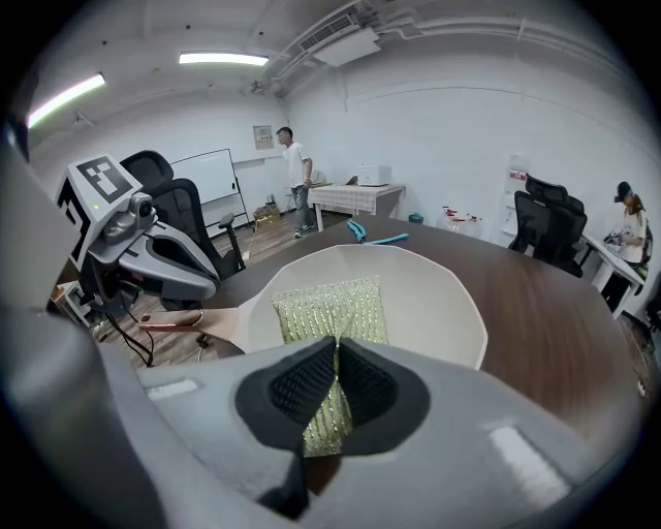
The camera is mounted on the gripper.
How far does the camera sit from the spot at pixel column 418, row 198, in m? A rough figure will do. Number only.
2.22
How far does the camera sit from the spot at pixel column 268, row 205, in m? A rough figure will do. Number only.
3.40
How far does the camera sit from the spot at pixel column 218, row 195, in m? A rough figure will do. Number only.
2.52
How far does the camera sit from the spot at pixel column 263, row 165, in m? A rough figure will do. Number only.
3.16
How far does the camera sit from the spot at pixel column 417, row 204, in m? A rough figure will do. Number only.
2.26
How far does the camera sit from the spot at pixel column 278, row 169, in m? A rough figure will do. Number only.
3.46
